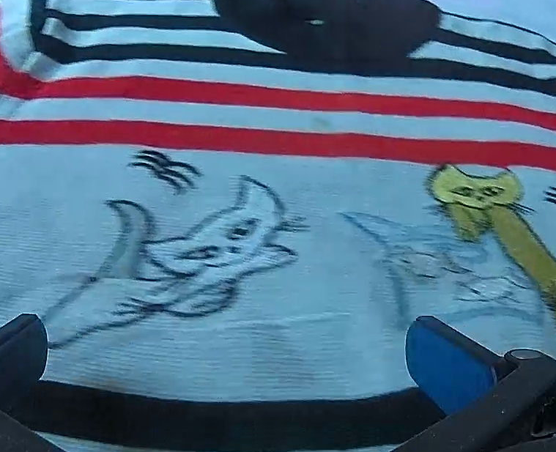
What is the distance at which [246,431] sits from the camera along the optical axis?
0.497ft

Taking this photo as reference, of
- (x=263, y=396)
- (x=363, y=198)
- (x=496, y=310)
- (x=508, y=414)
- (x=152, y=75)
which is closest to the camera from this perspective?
(x=508, y=414)

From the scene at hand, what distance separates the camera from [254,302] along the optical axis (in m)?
0.183

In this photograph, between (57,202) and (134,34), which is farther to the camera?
(134,34)

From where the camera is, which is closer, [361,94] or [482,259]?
[482,259]

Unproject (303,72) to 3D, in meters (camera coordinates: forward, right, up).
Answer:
(0.301, 0.015, 0.086)

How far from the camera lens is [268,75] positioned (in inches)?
11.57

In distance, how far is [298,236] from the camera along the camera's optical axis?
20.7 cm

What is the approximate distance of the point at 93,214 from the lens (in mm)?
202

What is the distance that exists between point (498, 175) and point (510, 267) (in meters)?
0.060

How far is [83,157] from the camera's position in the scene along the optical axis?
0.742ft

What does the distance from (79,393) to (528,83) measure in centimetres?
31.0

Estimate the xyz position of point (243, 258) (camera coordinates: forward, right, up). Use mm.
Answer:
(196, -12, -12)

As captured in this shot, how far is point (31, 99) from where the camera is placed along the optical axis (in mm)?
253

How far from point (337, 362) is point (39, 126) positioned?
0.173 m

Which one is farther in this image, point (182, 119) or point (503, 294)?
point (182, 119)

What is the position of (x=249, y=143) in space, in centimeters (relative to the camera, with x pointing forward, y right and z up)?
(24.9, -1.3, 3.8)

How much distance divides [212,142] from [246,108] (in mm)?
34

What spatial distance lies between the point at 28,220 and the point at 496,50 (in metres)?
0.314

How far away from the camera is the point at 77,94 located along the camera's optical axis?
0.851ft

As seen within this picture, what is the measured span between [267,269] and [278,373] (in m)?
0.042

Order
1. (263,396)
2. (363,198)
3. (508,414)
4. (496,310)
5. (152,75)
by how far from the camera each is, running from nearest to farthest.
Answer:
1. (508,414)
2. (263,396)
3. (496,310)
4. (363,198)
5. (152,75)

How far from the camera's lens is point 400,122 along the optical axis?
27.4 cm
